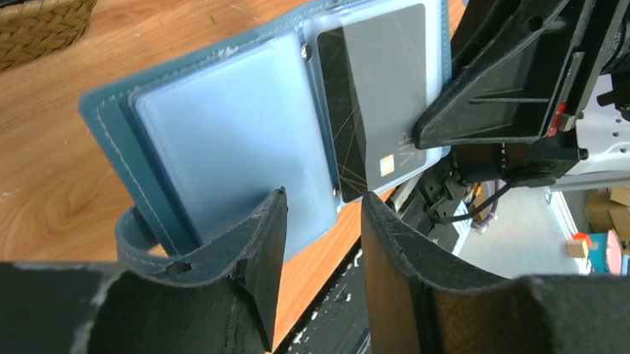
Q: Would a gripper starting at the left edge of the image have less or more risk of hitting the card holder at (217, 127) than one at the right edge?
A: More
Q: If the hand sits mid-frame, which side of it, right or left, has more room to spare because of the card holder at (217, 127)?
A: Right
